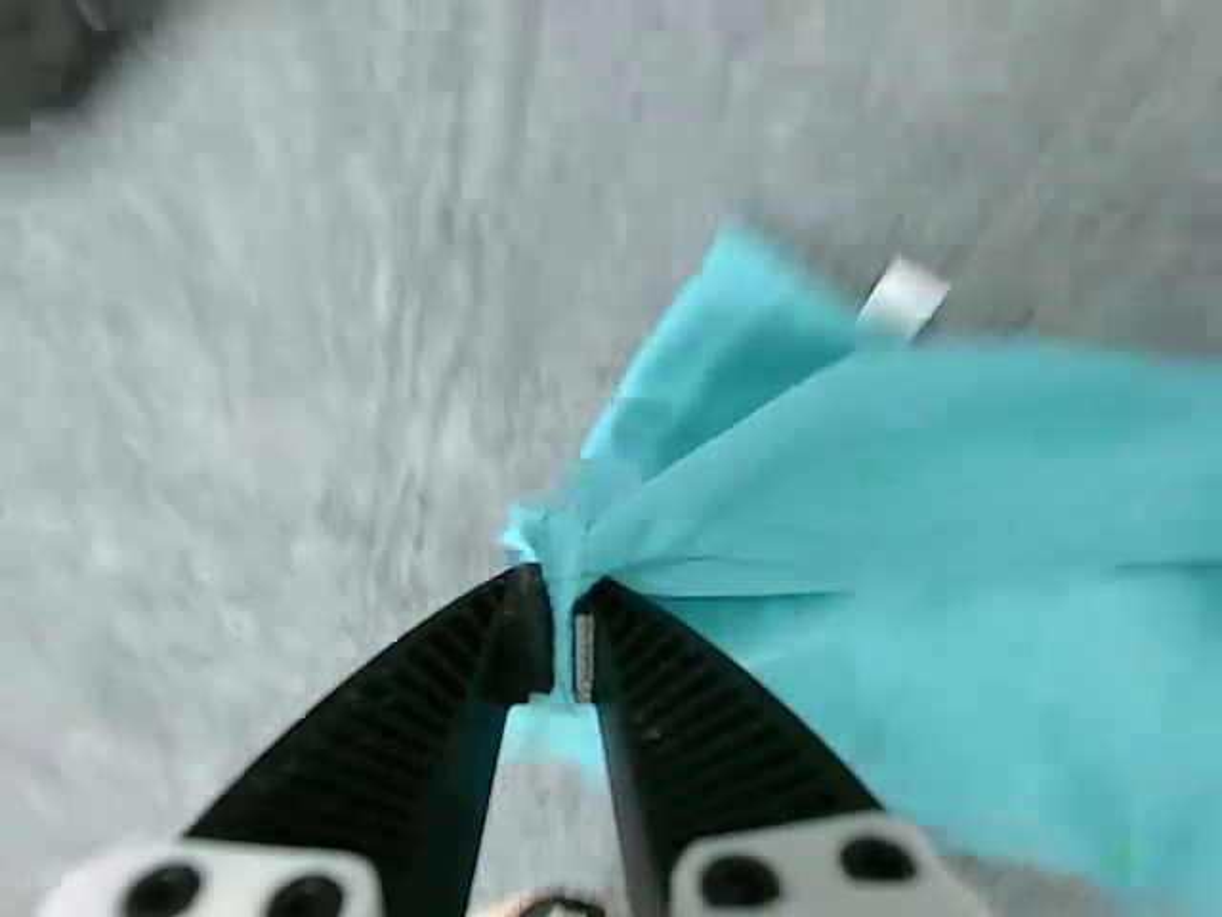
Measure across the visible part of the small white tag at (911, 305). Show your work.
Real size ≈ 1.5 cm
Opposite edges: (875, 284), (933, 318)
Size in the image = √((933 − 875)² + (318 − 284)²) = 67 px
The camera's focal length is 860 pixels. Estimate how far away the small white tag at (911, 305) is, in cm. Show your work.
Depth = focal length × real size / size in the image = 860 × 1.5 / 67 = 19.3 cm
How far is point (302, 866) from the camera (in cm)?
7.3
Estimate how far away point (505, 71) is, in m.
0.176
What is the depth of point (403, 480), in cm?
20.7
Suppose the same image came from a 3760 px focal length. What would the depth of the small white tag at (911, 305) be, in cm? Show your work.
Depth = focal length × real size / size in the image = 3760 × 1.5 / 67 = 84.2 cm
